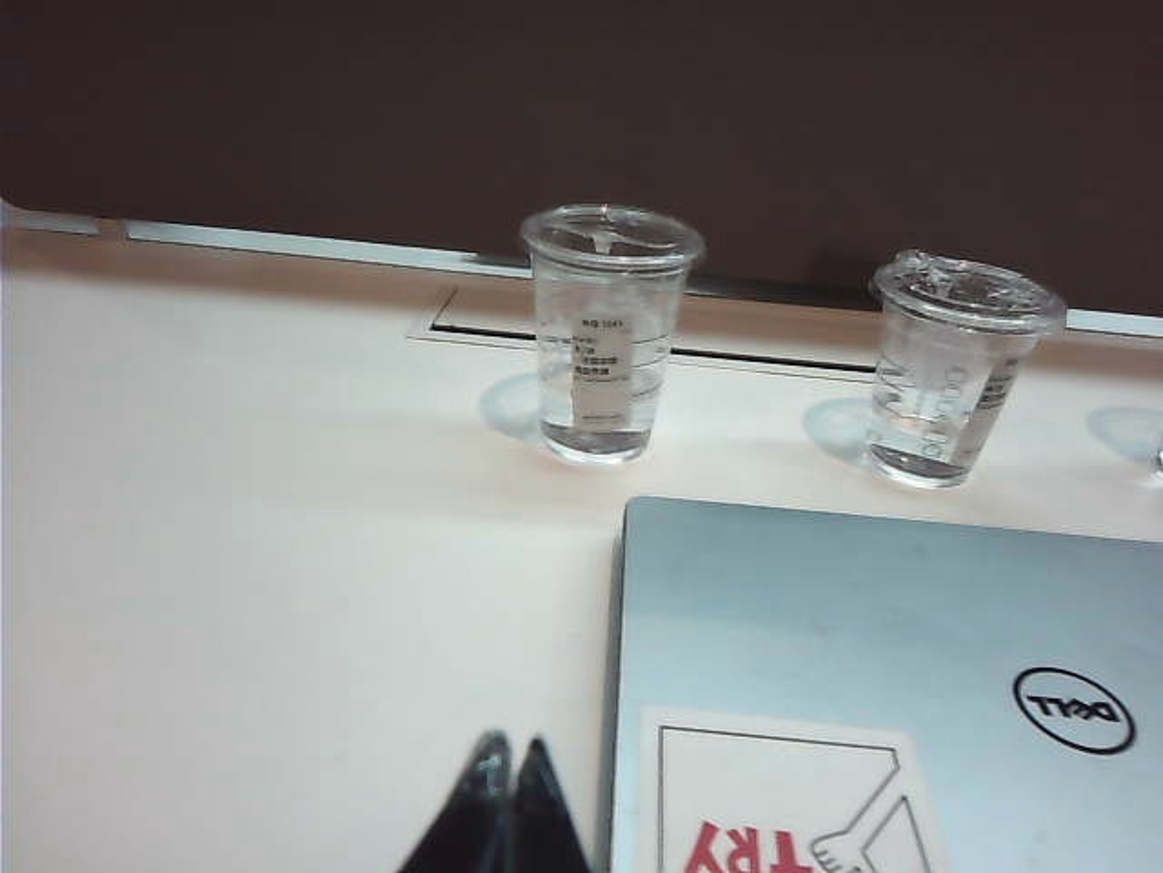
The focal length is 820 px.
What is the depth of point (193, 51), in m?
0.64
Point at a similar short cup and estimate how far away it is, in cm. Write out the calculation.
Position in the image: (606, 339)
Edges: (613, 206), (613, 461)
Apparent span = 461 - 206 = 255 px
True span ≈ 13.8 cm
Distance from the camera = focal length × true span / apparent span = 820 × 13.8 / 255 = 44.4 cm
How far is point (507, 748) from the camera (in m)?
0.29
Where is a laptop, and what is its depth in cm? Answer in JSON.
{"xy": [874, 617], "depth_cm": 33.1}
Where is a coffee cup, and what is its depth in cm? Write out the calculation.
Position in the image: (954, 375)
Edges: (871, 454), (991, 266)
Apparent span = √((991 - 871)² + (454 - 266)²) = 223 px
True span ≈ 12.0 cm
Distance from the camera = focal length × true span / apparent span = 820 × 12.0 / 223 = 44.1 cm
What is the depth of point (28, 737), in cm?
27.6
